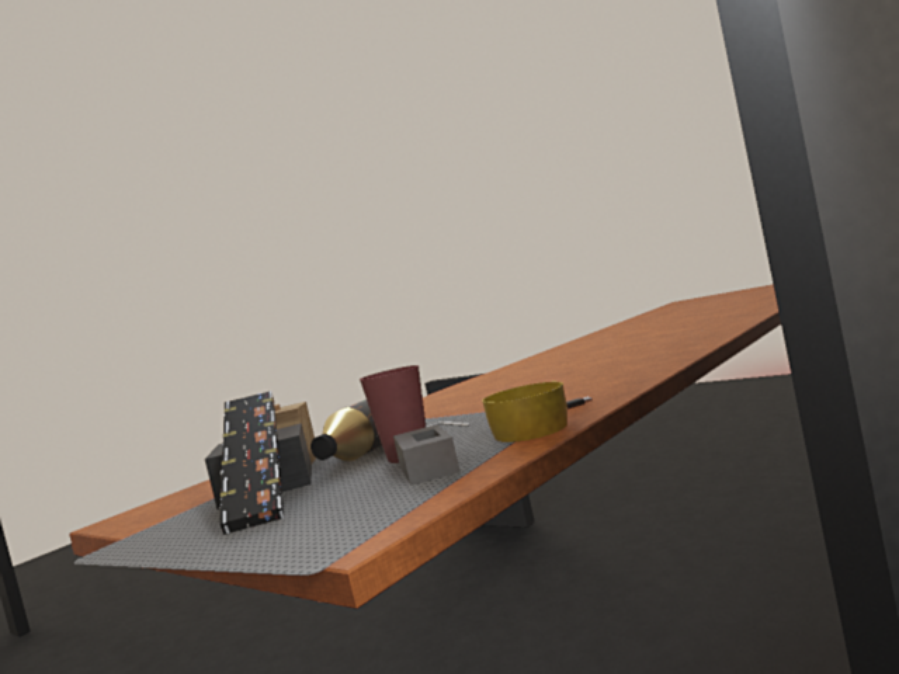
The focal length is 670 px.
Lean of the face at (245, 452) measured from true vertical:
64 degrees
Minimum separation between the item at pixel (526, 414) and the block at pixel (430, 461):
60 millimetres
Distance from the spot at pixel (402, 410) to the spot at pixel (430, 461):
114 millimetres
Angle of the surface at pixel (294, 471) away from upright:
0 degrees
